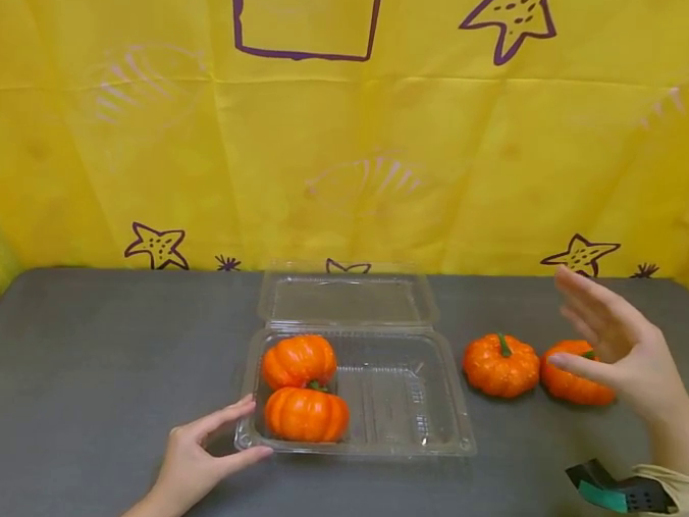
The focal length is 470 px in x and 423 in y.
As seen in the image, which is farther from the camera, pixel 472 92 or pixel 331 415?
pixel 472 92

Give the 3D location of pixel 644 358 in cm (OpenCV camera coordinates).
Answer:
(21.7, 8.2, 36.0)

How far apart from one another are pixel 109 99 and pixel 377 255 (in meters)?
0.42

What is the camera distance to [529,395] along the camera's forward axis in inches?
22.17

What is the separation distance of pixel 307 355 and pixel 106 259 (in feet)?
1.35

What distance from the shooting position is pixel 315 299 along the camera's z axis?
69.4 cm

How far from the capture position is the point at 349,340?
606 millimetres

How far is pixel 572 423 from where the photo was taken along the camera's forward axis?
0.53m

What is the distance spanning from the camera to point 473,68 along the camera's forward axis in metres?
0.56

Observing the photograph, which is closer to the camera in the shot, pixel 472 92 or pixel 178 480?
pixel 178 480

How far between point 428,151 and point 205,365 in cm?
40.8

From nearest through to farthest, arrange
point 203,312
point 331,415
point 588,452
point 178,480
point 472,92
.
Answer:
point 178,480, point 331,415, point 588,452, point 472,92, point 203,312

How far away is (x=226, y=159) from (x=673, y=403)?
522 millimetres

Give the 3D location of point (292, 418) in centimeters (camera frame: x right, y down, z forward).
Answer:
(-4.9, 17.0, 43.7)

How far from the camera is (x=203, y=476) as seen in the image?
396 millimetres

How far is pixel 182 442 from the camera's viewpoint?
40.4 centimetres

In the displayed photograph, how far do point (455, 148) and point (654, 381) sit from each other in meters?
0.37

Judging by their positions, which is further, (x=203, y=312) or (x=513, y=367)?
(x=203, y=312)

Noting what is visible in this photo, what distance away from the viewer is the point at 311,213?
668 millimetres

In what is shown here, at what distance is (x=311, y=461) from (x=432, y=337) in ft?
0.69

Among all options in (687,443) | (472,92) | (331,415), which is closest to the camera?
(687,443)

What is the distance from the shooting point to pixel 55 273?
0.71 meters

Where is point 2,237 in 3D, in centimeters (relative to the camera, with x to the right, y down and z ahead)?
(-50.2, -3.5, 65.9)
